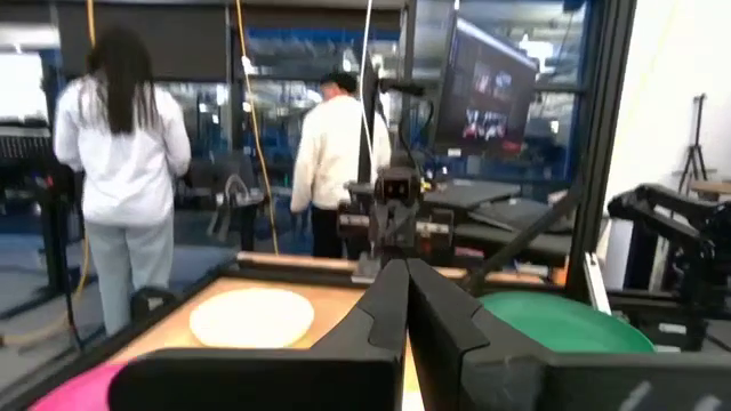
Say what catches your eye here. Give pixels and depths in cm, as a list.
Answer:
- table [331,299]: 70.9 cm

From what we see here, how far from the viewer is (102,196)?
1.472 m

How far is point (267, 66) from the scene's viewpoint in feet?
10.781

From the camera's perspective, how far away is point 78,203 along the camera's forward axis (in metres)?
2.071

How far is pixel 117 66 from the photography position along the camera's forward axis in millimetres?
1371

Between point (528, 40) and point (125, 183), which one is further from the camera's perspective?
point (528, 40)

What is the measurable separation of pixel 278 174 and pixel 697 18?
355.3cm

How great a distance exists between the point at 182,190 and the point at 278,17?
1.857m

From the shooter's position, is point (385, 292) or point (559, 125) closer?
point (385, 292)

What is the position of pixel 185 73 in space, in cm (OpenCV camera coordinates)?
(-154.8, -114.9, 310.3)

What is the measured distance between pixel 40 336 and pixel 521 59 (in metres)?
2.762

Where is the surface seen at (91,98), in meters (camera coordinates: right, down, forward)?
(-1.045, -0.418, 1.381)

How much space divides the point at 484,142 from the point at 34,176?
2260 millimetres

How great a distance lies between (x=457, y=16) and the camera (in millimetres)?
920

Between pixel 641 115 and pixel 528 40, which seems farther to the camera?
pixel 528 40

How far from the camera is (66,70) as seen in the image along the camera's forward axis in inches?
110.61

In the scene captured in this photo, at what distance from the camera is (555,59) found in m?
3.365

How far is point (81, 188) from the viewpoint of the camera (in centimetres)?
205.7
